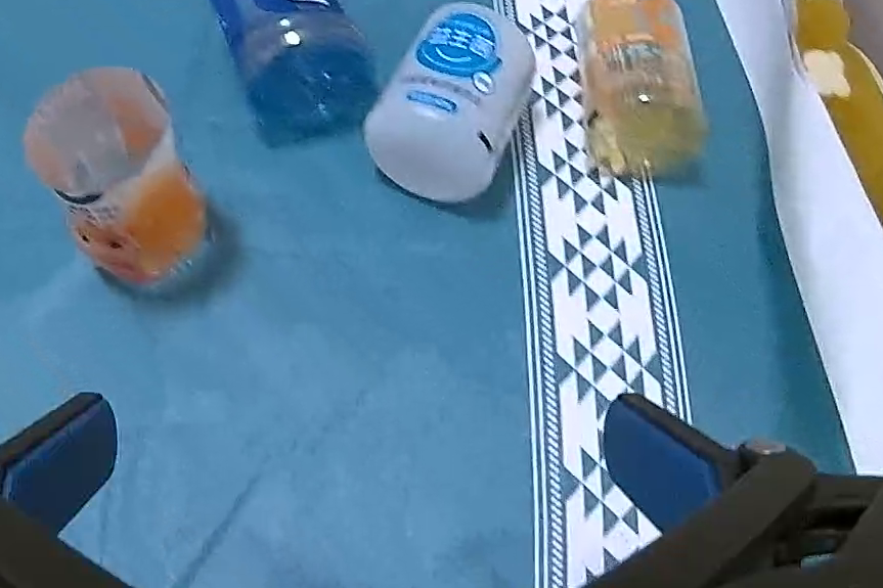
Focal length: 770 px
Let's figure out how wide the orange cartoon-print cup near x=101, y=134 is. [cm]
4.7cm.
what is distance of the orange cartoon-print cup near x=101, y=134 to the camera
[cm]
27.2cm.
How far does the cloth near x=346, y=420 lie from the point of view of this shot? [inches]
11.9in.
